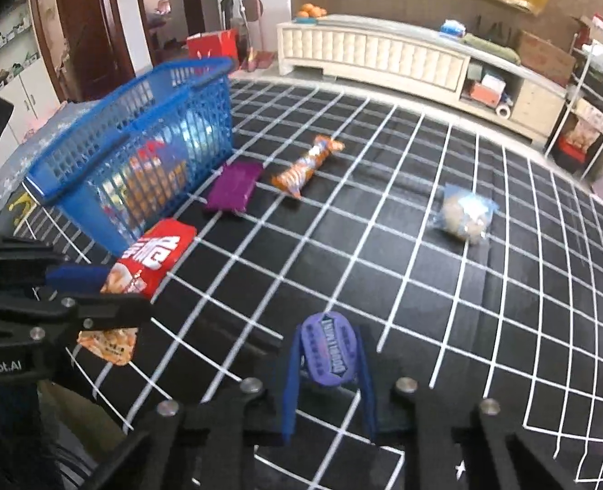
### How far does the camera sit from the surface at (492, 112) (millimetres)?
approximately 1159 millimetres

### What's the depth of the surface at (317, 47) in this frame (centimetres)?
approximately 139.2 centimetres

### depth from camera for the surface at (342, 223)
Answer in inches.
approximately 11.0 inches

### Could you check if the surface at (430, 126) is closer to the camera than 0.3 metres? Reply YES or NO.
NO

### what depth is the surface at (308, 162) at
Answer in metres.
approximately 0.303 metres

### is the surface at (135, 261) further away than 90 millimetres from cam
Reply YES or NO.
YES

